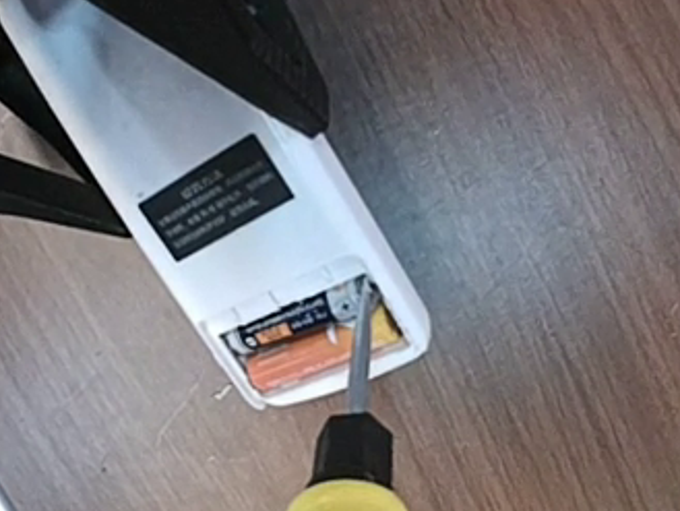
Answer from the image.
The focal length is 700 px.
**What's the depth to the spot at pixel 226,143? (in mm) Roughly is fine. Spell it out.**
one hundred fifty-one millimetres

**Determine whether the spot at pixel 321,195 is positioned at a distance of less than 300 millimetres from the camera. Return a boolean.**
true

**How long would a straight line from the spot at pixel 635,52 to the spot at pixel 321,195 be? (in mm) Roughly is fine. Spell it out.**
one hundred six millimetres

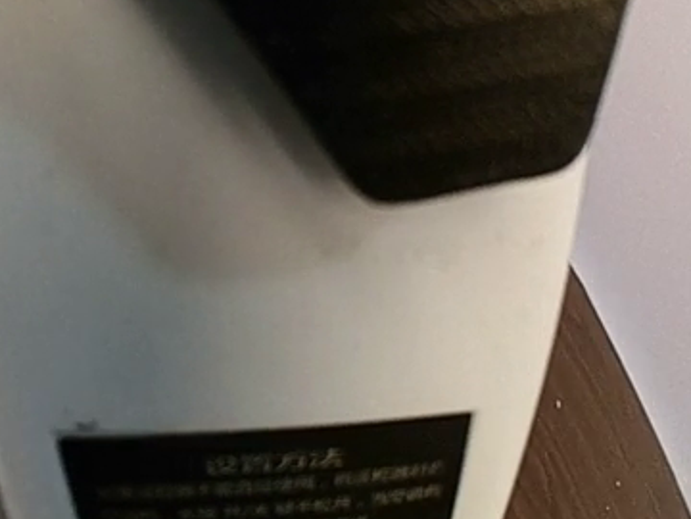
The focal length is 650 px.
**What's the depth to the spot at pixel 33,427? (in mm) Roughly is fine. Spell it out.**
fifty millimetres

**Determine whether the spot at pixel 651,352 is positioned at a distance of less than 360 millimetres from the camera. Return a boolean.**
false

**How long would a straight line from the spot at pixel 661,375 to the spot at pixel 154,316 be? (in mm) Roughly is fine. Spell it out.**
six hundred ninety-eight millimetres

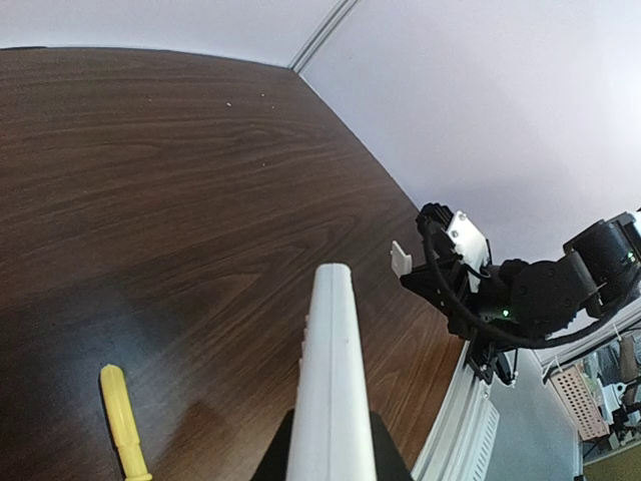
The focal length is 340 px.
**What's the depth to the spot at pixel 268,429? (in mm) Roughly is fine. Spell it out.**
two hundred forty-seven millimetres

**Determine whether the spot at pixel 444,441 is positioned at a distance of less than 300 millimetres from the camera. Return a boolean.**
false

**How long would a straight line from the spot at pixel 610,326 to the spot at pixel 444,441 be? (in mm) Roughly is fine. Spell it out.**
five hundred sixty-eight millimetres

